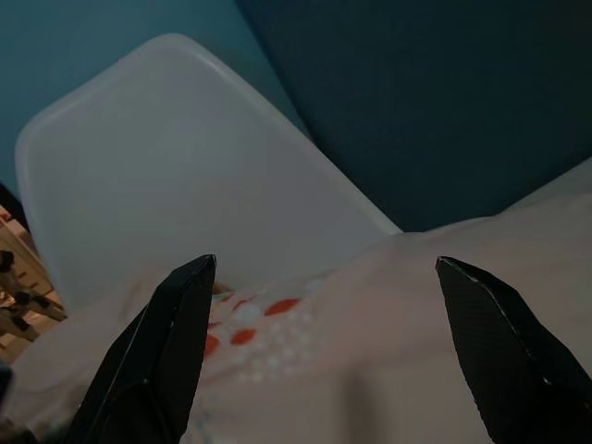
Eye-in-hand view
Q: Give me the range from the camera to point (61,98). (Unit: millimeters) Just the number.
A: 472
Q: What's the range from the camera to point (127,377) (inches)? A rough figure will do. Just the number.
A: 3
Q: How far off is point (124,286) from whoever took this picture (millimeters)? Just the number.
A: 456
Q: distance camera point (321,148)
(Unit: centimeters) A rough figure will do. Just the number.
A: 46
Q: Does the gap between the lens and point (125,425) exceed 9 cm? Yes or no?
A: No
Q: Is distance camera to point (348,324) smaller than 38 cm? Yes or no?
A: Yes
